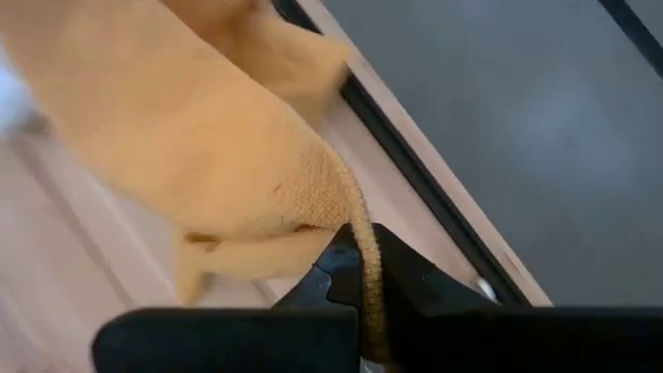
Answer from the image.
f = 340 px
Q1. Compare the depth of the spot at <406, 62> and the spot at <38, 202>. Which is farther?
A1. The spot at <406, 62>

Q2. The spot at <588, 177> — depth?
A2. Approx. 1.165 meters

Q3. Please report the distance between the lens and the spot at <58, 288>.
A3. Approx. 0.350 meters

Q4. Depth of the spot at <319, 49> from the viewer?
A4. Approx. 0.333 meters

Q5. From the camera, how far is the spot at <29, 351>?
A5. Approx. 0.345 meters

